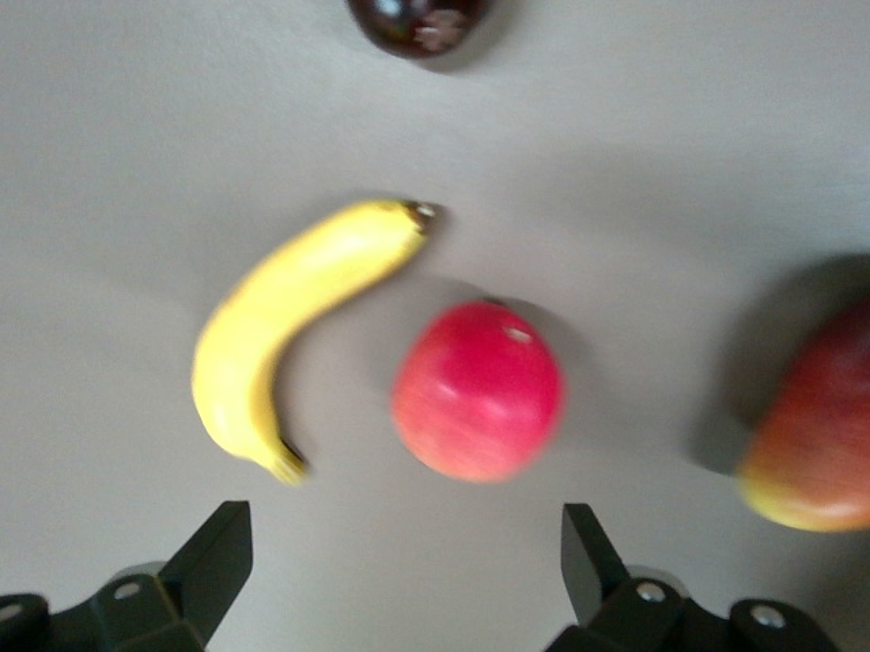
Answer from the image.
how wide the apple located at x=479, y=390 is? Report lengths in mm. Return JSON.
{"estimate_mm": 72}
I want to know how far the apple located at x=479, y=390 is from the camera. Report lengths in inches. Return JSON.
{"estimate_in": 8.2}
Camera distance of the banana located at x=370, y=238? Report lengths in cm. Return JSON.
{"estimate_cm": 23.5}
